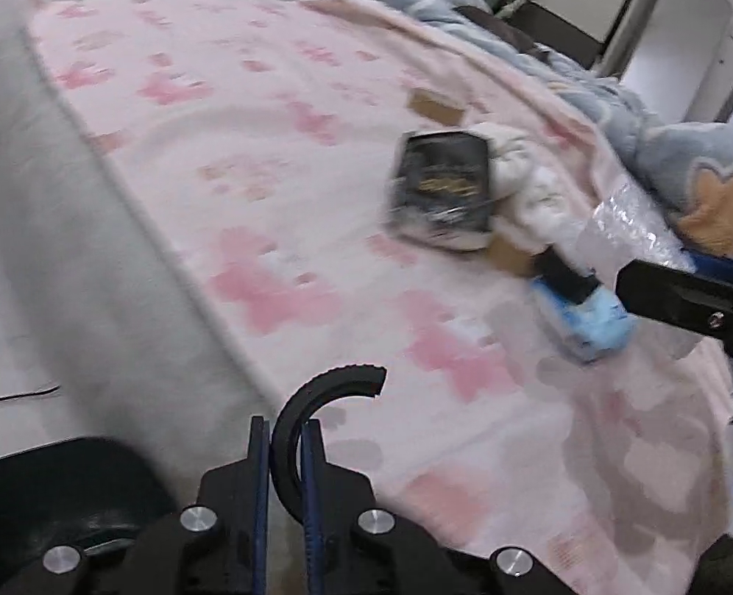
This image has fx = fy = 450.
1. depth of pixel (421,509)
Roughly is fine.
13 cm
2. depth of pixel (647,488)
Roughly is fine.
19 cm
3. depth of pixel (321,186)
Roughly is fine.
26 cm
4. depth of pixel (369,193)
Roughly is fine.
27 cm
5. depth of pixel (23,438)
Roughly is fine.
45 cm
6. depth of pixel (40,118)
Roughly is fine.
28 cm
